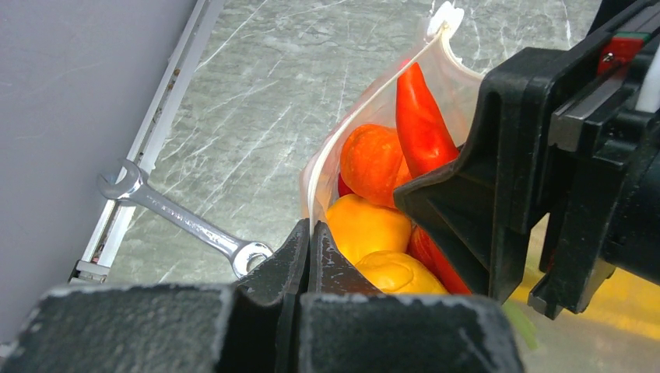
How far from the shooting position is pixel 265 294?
72 millimetres

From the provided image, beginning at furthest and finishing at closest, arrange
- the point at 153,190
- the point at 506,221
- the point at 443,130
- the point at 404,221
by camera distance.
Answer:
the point at 153,190 → the point at 404,221 → the point at 443,130 → the point at 506,221

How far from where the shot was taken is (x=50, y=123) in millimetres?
313

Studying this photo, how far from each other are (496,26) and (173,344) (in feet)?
1.752

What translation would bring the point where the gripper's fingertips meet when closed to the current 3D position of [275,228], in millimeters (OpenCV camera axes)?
(-52, 25, 213)

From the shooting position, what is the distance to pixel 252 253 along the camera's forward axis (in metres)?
0.347

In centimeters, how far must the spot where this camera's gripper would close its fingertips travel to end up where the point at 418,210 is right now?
5.4

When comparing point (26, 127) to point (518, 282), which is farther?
point (26, 127)

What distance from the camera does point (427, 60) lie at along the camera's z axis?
158mm

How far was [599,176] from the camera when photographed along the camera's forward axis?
79 millimetres

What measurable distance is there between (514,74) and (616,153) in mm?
28

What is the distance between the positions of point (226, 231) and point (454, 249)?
0.265 m

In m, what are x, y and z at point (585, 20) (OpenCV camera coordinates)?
(0.349, -0.229, 0.452)

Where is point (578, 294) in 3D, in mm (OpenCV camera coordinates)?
(80, 34, 106)

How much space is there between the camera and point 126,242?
1.166 ft

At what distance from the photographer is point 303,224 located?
13.5 cm

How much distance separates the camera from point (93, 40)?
33.8cm

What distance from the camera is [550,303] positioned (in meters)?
0.117

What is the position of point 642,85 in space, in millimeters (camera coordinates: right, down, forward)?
(68, -22, 73)

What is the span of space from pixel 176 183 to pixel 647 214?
1.264 feet

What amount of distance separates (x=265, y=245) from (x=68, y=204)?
21.3 cm

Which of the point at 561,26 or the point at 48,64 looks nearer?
the point at 48,64

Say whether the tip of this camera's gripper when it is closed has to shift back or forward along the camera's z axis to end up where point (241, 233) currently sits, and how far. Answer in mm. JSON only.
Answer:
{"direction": "forward", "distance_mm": 210}

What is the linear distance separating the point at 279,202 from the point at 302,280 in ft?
0.949

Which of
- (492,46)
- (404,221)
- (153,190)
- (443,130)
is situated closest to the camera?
(443,130)

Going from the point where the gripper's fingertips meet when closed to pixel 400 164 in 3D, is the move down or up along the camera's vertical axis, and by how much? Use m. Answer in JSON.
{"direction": "up", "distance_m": 0.032}

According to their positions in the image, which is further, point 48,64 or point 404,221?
point 48,64
